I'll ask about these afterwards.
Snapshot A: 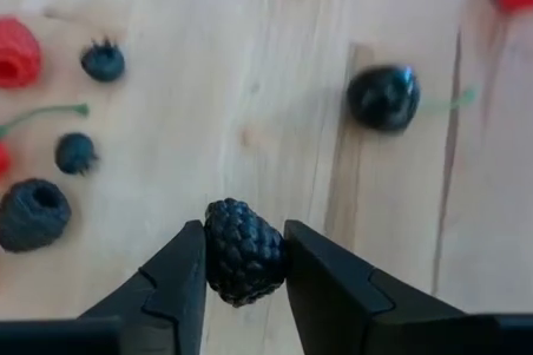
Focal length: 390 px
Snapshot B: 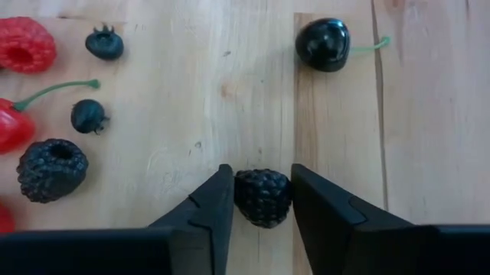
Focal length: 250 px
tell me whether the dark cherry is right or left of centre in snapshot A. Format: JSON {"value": "right"}
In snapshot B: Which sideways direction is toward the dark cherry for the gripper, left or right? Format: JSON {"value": "right"}
